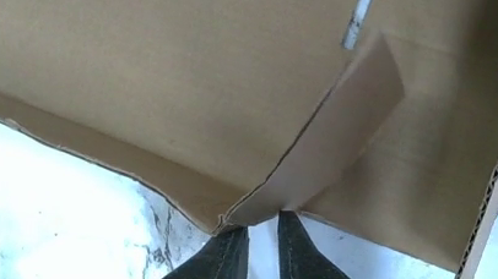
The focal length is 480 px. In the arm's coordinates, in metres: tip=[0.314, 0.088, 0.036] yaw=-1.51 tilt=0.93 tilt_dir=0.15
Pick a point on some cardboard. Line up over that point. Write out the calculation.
Cardboard: at (142, 15)
Spot straight below the gripper: (273, 220)
Error right in the image ~ -0.050 m
Error up in the image ~ 0.078 m
Image right, in the arm's axes = (cos(yaw), sin(yaw)) = (cos(-1.51), sin(-1.51)) = (0.061, -0.998)
Image up, in the arm's axes = (-sin(yaw), cos(yaw)) = (0.998, 0.061)
Move = error right * image right + error up * image up = -0.050 * (0.061, -0.998) + 0.078 * (0.998, 0.061) = (0.075, 0.055) m
Goal = tip + move = (0.314, 0.088) + (0.075, 0.055) = (0.389, 0.143) m
Length of the move = sqrt(0.075**2 + 0.055**2) = 0.093 m
Already lined up (within 0.02 m)? 0.093 >= 0.02, so no
